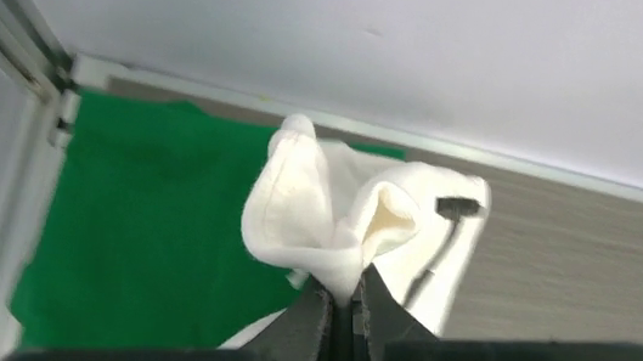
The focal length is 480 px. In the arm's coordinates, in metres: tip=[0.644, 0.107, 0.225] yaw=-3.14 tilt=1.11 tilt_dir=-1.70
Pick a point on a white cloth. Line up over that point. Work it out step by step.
White cloth: at (331, 210)
Going straight down, the gripper lands at: (347, 266)
Gap right in the image ≈ -0.006 m
Gap up in the image ≈ 0.018 m
Image right, in the arm's axes = (cos(yaw), sin(yaw)) = (cos(-3.14), sin(-3.14)) = (-1.000, -0.002)
Image up, in the arm's axes = (-sin(yaw), cos(yaw)) = (0.002, -1.000)
Move = gap right × image right + gap up × image up = -0.006 × (-1.000, -0.002) + 0.018 × (0.002, -1.000) = (0.006, -0.018) m
New position = tip + move = (0.644, 0.107) + (0.006, -0.018) = (0.650, 0.089) m
Length of the move = √(0.006² + (-0.018)²) = 0.019 m
Lined up before moving (within 0.02 m)? 0.019 < 0.02, so yes
